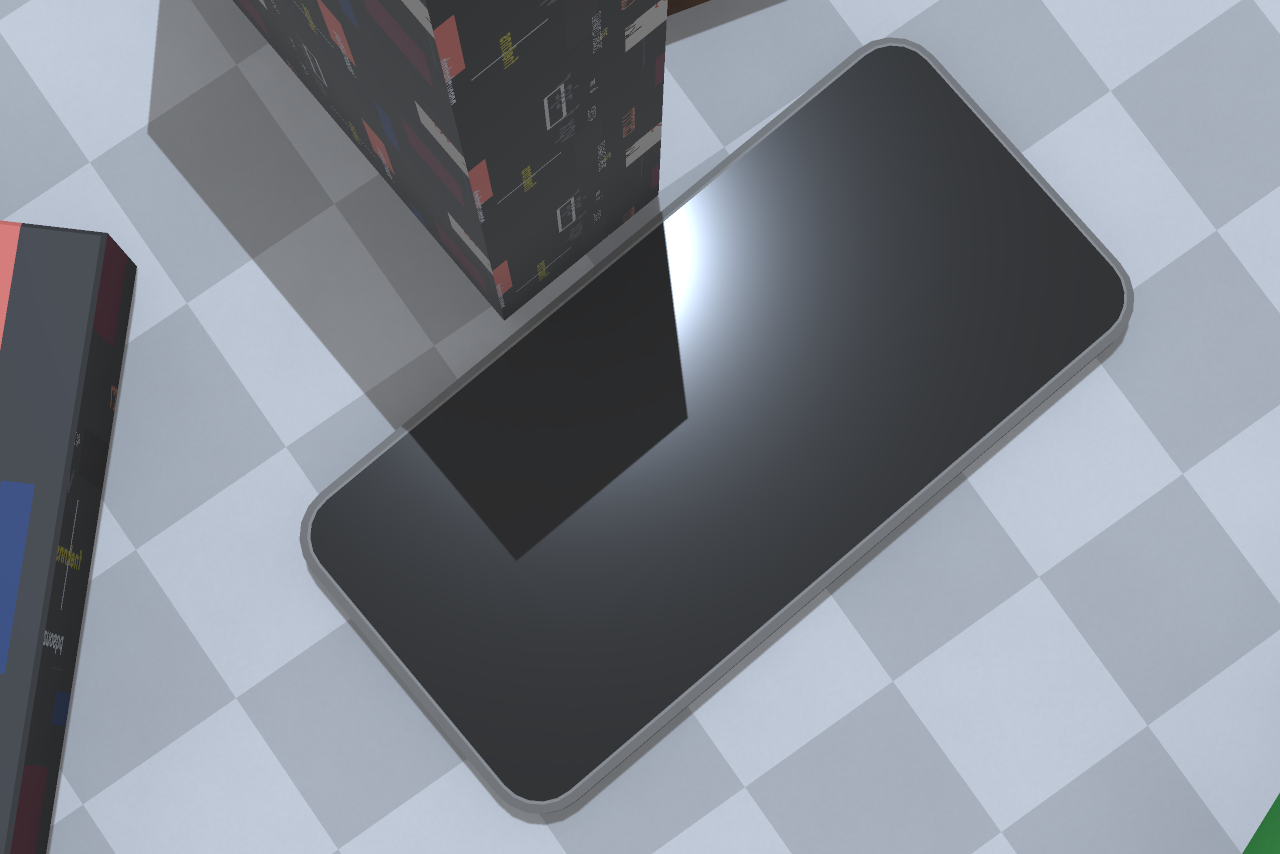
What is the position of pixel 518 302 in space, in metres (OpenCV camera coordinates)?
(-0.021, -0.022, 0.426)

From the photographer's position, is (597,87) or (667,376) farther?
(667,376)

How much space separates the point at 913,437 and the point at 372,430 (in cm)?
9.4

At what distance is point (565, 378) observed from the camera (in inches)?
16.59

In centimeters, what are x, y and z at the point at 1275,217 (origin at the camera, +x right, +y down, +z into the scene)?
(11.3, -3.7, 43.5)

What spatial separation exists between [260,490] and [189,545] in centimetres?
1.5

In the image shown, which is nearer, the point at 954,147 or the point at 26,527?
the point at 26,527

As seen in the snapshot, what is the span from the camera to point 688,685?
413mm

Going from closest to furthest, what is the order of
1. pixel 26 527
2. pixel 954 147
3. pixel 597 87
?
pixel 597 87 → pixel 26 527 → pixel 954 147

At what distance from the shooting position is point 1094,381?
430 mm

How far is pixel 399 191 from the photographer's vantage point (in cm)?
42.7

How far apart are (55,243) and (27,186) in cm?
3.3

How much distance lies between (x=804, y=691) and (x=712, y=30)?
0.119m

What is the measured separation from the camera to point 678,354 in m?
0.422

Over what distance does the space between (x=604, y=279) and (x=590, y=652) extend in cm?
6.4

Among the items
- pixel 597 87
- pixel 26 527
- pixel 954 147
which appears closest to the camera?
pixel 597 87

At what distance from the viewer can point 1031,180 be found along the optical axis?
427 millimetres

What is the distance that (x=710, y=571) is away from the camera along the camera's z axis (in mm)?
416

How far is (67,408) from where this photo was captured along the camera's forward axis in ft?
1.318

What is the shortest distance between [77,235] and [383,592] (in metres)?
0.078

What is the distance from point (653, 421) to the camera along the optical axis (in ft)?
1.379

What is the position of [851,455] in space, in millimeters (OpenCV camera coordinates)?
(36, 5, 419)
